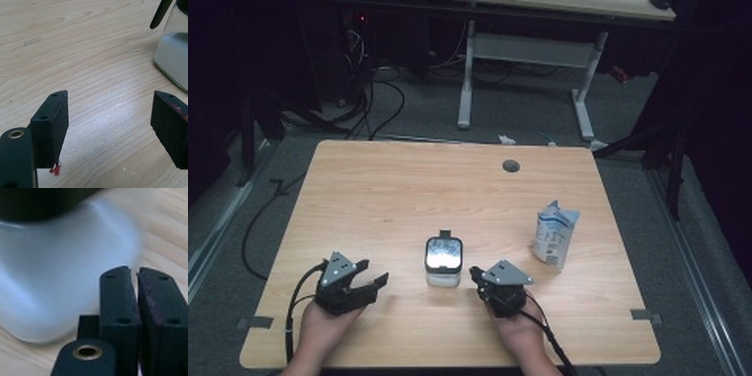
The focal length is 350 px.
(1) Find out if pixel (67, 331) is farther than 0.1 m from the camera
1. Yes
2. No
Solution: 1
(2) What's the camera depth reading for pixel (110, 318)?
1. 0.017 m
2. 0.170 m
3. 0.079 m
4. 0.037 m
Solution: 3
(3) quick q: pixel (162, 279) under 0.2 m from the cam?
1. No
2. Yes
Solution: 2
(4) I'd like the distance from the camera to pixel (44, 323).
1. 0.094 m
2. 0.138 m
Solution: 2
